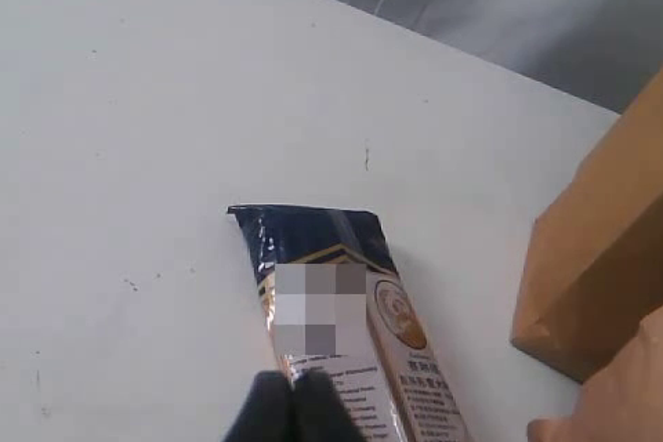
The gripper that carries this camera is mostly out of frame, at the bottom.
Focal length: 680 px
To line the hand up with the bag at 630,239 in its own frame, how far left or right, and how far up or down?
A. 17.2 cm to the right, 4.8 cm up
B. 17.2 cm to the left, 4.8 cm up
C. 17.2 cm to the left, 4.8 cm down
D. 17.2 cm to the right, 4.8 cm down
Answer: D
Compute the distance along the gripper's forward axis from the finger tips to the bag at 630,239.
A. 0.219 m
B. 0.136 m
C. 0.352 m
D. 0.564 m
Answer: A
